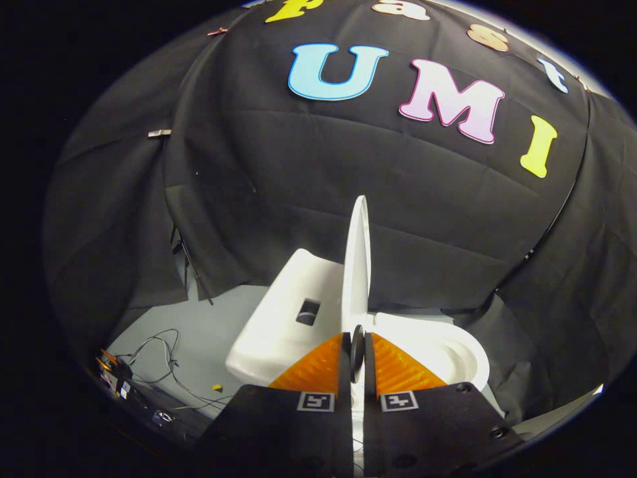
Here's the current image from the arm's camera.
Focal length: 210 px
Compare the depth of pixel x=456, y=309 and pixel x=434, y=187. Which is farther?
Pixel x=456, y=309

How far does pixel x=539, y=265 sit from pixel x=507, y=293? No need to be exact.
11 inches

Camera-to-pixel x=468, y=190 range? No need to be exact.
25 inches

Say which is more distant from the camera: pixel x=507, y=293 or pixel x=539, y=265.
Pixel x=507, y=293

